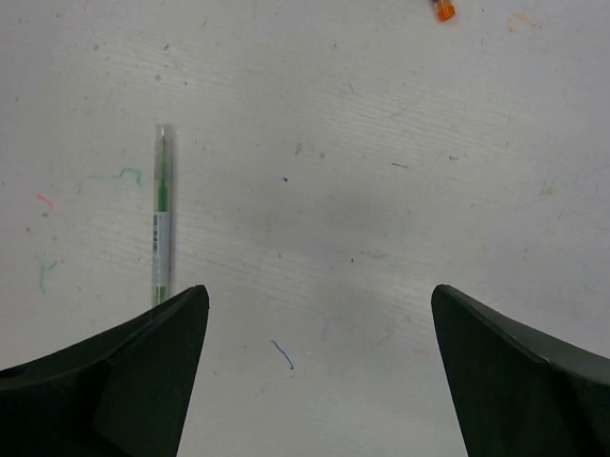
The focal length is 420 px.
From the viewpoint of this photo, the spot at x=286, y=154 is 10.2 inches away.
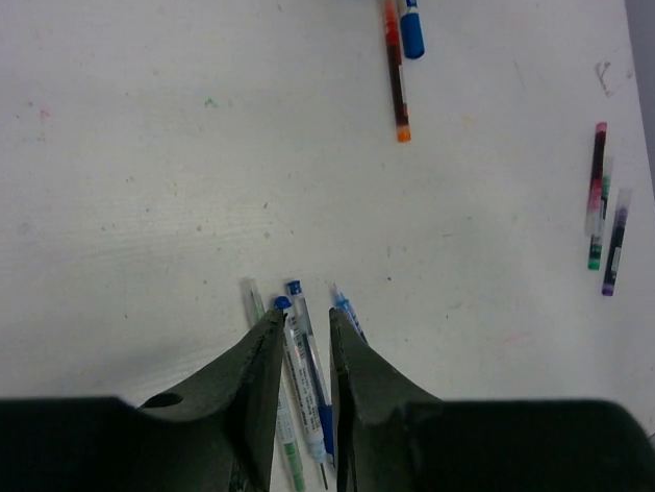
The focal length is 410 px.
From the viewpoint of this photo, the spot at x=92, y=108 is 8.4 inches away.
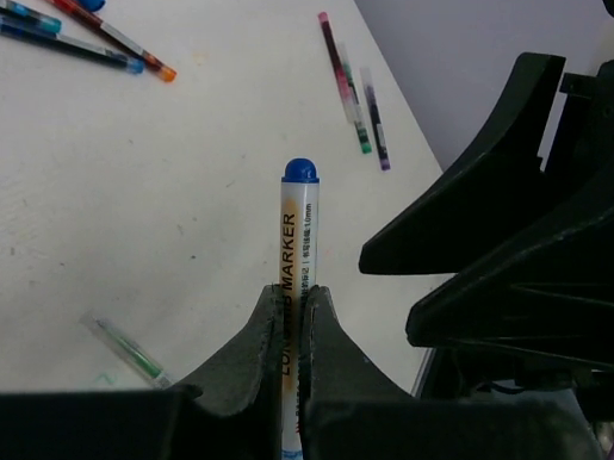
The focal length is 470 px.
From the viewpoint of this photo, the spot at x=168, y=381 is 11.0 inches away.
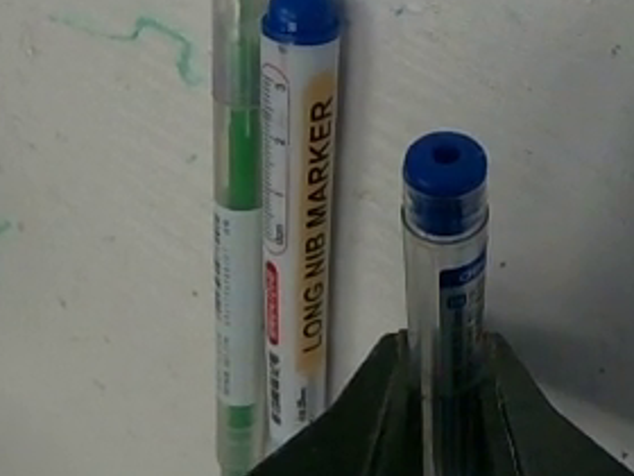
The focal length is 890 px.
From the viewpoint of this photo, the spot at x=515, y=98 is 4.9 inches away.
